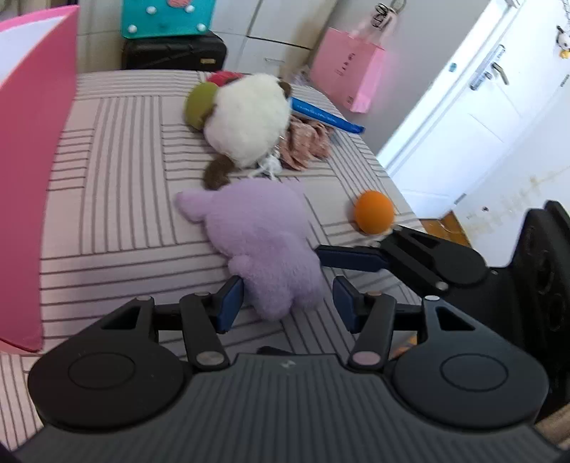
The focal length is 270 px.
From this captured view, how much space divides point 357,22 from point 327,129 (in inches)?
36.10

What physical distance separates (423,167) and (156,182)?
1.089 metres

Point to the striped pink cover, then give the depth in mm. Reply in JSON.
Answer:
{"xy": [118, 199], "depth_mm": 171}

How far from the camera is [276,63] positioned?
109.1 cm

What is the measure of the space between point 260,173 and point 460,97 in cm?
86.3

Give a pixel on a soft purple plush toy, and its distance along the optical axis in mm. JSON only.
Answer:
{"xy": [260, 246], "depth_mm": 158}

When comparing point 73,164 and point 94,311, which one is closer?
point 94,311

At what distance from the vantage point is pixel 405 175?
1030mm

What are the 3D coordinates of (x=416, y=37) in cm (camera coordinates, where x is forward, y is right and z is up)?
(64.1, 42.5, 59.9)

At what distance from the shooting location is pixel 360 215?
243 mm

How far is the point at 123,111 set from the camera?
8.79 inches

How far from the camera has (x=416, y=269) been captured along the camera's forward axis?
15.9 centimetres

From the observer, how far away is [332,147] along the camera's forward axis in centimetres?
32.5

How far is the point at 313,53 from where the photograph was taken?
1083 millimetres

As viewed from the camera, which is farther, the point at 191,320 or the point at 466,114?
the point at 466,114

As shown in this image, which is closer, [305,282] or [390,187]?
[305,282]

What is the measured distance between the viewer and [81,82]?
221mm

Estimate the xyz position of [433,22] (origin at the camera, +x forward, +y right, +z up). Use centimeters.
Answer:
(57.3, 46.4, 62.7)

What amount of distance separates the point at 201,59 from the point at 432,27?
75.5cm
